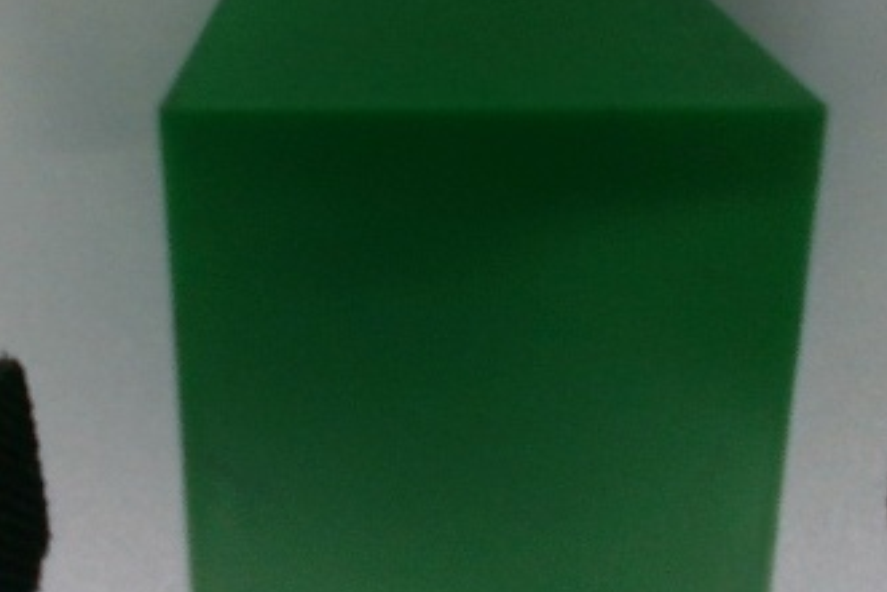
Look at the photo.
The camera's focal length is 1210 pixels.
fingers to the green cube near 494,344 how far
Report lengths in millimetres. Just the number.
14

